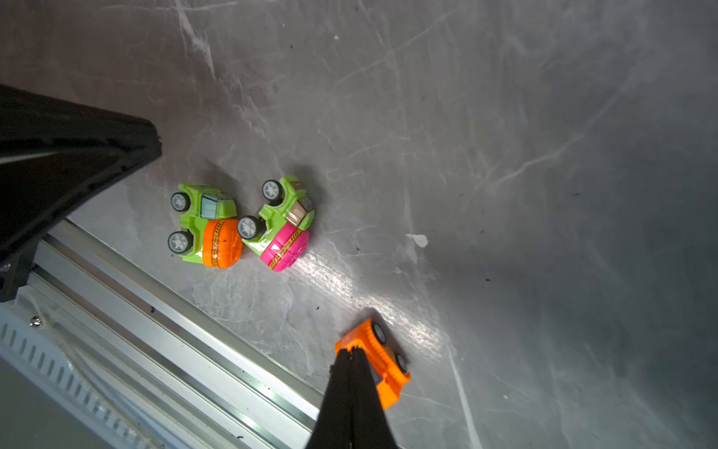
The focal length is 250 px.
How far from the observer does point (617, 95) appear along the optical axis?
13.4cm

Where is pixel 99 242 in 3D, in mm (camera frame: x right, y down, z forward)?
(-202, 19, 202)

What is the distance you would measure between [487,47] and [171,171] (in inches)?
8.72

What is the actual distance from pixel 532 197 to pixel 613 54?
0.079m

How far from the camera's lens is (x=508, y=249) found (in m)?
0.149

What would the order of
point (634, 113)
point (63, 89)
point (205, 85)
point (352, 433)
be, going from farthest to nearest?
point (63, 89), point (205, 85), point (634, 113), point (352, 433)

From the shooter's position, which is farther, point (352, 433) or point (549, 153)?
point (549, 153)

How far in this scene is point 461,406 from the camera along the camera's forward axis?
0.161 metres

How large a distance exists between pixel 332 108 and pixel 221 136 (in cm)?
8.0

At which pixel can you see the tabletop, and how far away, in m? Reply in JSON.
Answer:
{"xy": [505, 155], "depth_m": 0.145}

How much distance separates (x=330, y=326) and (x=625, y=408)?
0.581ft

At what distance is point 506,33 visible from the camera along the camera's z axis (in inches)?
5.52

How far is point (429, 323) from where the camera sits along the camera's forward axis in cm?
16.0

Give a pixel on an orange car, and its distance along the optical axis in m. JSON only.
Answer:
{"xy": [384, 364], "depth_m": 0.148}

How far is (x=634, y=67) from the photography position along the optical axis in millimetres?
131

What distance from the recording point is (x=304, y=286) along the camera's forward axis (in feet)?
0.567

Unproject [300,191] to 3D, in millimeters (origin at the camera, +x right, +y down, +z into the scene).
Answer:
(-30, -15, 152)

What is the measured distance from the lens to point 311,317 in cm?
17.4

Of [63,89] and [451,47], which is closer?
[451,47]
